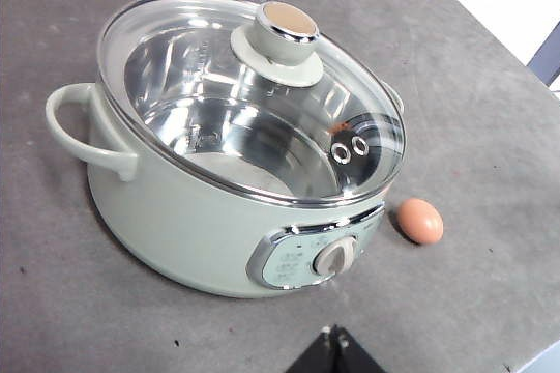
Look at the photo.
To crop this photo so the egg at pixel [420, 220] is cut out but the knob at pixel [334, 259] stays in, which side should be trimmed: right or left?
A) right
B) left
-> A
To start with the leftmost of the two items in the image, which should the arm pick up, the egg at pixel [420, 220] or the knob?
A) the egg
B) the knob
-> B
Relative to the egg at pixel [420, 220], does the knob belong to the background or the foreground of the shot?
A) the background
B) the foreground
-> B
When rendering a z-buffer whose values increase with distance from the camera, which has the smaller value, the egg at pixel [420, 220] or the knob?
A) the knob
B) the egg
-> A
